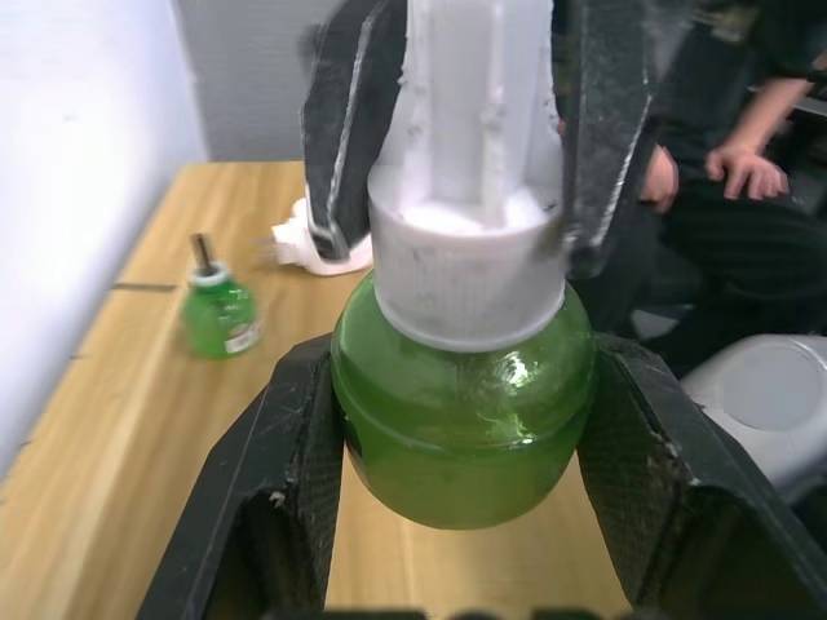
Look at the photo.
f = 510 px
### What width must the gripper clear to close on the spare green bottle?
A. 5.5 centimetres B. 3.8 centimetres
B

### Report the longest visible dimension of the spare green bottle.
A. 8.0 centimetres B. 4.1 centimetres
A

